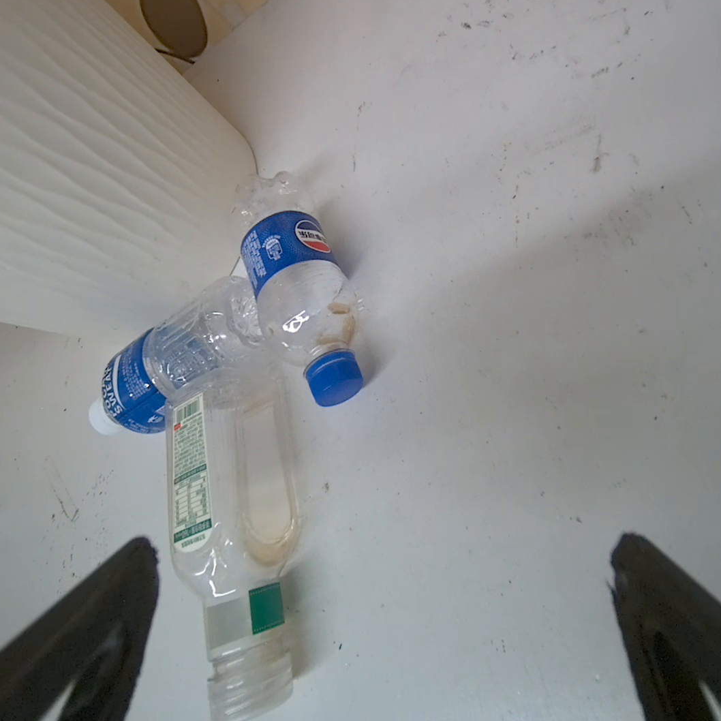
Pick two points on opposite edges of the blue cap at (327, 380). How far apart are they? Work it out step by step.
Actual size ≈ 2.9 cm
Edge pixels: (310, 388), (359, 368)
Size in pixels = √((359 - 310)² + (388 - 368)²) = 53 px
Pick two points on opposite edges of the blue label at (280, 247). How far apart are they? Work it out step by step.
Actual size ≈ 5.3 cm
Edge pixels: (243, 262), (321, 232)
Size in pixels = √((321 - 243)² + (262 - 232)²) = 84 px
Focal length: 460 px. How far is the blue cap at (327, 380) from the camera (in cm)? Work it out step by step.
Depth = focal length · actual size / size in pixels = 460 · 2.9 / 53 = 25.2 cm
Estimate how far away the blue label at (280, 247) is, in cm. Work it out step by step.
Depth = focal length · actual size / size in pixels = 460 · 5.3 / 84 = 29.0 cm
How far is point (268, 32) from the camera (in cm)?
49.0
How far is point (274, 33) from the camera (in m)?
0.48
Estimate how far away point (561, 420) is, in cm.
22.3
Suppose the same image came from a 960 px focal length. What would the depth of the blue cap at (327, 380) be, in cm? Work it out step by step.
Depth = focal length · actual size / size in pixels = 960 · 2.9 / 53 = 52.5 cm
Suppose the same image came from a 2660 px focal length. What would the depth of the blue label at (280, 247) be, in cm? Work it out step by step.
Depth = focal length · actual size / size in pixels = 2660 · 5.3 / 84 = 167.8 cm
